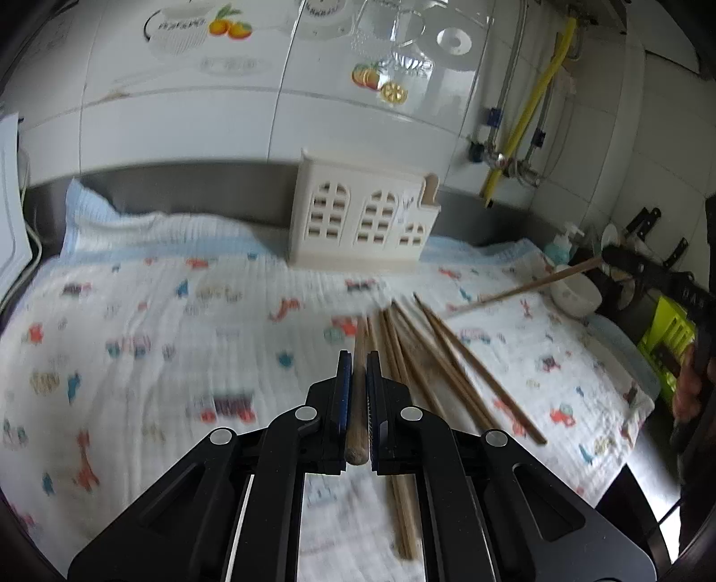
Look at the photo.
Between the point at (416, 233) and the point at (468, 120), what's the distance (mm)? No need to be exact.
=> 285
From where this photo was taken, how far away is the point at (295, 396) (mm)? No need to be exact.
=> 202
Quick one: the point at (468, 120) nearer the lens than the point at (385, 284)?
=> no
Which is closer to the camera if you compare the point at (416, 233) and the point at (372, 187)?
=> point at (372, 187)
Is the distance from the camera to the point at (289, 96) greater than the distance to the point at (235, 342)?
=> yes
